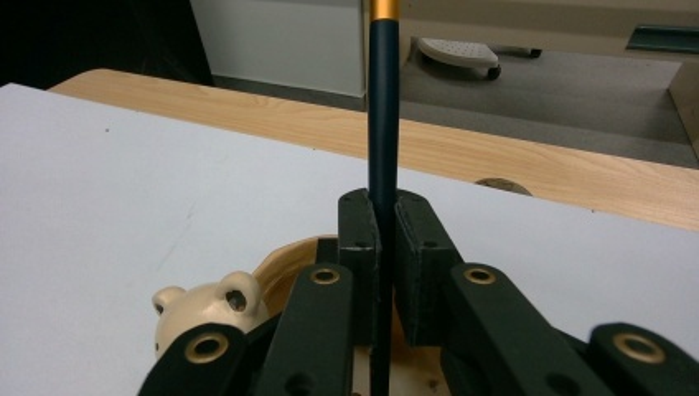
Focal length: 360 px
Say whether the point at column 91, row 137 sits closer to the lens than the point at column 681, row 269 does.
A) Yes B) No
B)

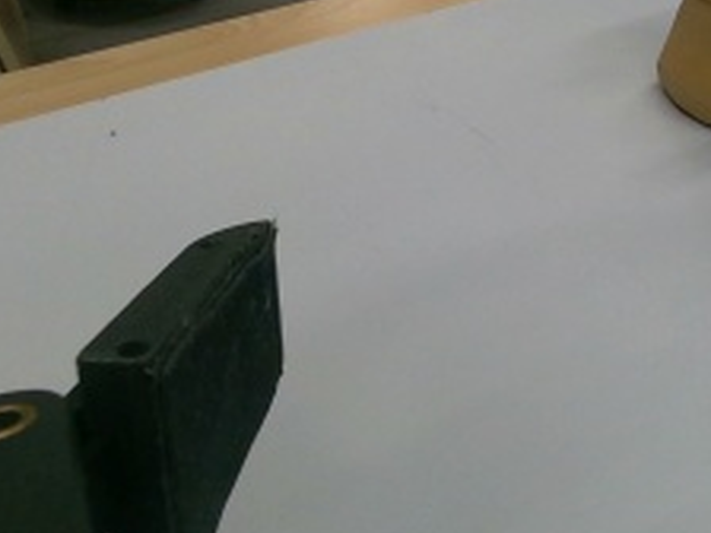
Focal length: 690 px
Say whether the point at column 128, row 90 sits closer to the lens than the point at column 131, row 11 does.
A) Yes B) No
A)

